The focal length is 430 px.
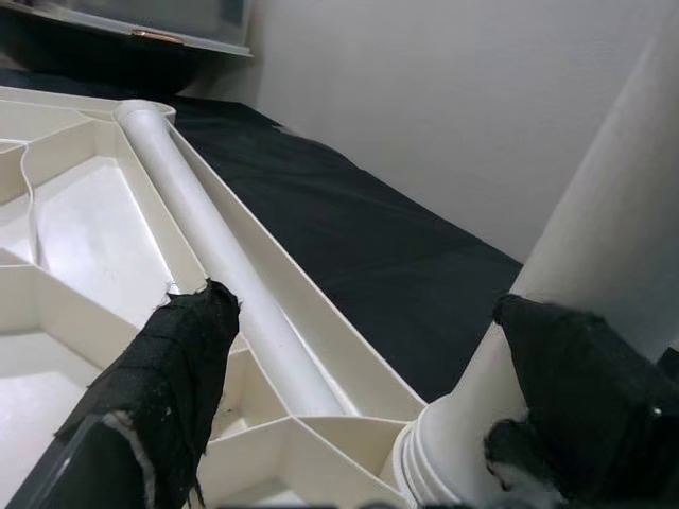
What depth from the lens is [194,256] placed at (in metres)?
0.24

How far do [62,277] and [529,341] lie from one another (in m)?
0.22

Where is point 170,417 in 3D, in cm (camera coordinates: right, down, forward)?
(-2.6, 2.4, 6.5)

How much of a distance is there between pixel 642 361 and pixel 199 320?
0.251 feet

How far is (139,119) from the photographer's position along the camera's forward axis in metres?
0.37

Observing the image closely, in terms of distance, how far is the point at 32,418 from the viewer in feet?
0.48

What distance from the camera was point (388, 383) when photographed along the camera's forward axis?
7.37 inches

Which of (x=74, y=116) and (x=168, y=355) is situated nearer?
(x=168, y=355)

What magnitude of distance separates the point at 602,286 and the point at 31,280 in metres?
0.20

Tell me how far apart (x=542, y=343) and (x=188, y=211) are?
0.25 metres

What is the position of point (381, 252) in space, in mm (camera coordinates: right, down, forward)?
(35, -4, 401)

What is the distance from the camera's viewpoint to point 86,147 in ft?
1.14

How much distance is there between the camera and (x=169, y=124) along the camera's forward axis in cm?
38.4

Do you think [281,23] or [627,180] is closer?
[627,180]

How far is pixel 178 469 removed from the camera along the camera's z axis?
0.225 ft

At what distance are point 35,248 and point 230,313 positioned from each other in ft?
0.63

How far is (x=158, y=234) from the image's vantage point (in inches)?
10.83

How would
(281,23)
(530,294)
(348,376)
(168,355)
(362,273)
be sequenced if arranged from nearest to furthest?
(168,355)
(530,294)
(348,376)
(362,273)
(281,23)

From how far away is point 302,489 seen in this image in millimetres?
149

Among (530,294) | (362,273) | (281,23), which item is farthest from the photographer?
(281,23)

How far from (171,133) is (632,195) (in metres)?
0.37

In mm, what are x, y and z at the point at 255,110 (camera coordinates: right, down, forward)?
(-163, -272, 806)
